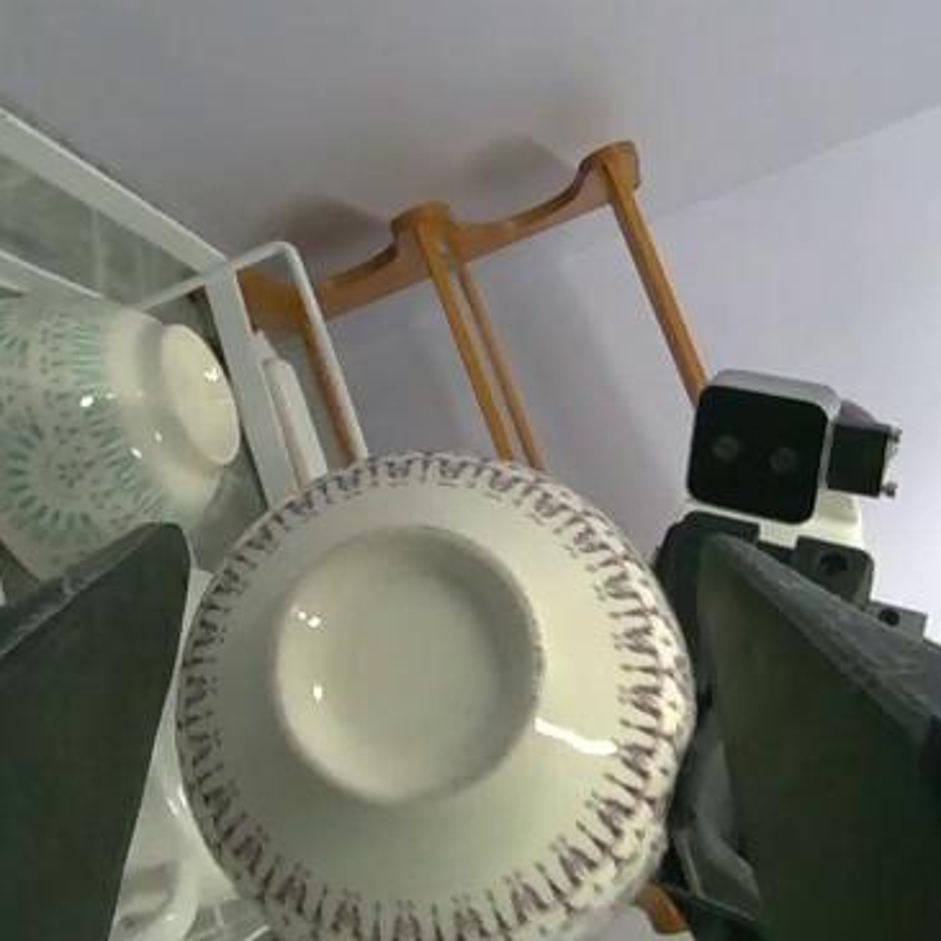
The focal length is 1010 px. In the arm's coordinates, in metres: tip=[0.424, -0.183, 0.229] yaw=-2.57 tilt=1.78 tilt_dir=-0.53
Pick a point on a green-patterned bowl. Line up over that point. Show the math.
Green-patterned bowl: pixel (91, 433)
Going straight down, the gripper lands: left of the picture
Gap right in the picture ~ -0.009 m, after correcting for the viewing angle (in raw pixels, the point is right of the landing spot)
Gap up in the picture ~ 0.164 m
Picture right, in the arm's axes = (cos(yaw), sin(yaw)) = (cos(-2.57), sin(-2.57)) = (-0.841, -0.541)
Picture up, in the arm's axes = (-sin(yaw), cos(yaw)) = (0.541, -0.841)
Move = gap right * picture right + gap up * picture up = -0.009 * (-0.841, -0.541) + 0.164 * (0.541, -0.841) = (0.096, -0.133) m
Goal = tip + move = (0.424, -0.183) + (0.096, -0.133) = (0.520, -0.316) m
Distance to move = sqrt(0.096**2 + (-0.133)**2) = 0.164 m
Lined up to begin with (within 0.02 m)? 0.164 >= 0.02, so no
